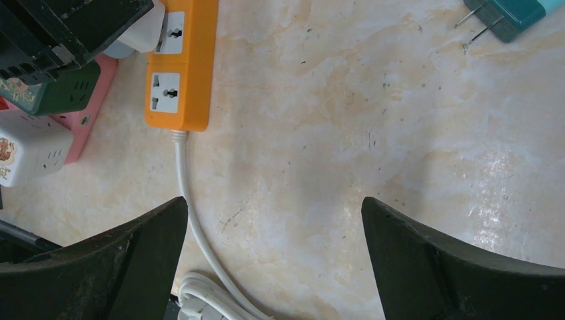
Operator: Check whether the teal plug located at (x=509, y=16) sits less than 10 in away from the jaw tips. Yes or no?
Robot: yes
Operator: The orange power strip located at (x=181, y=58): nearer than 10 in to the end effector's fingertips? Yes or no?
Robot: yes
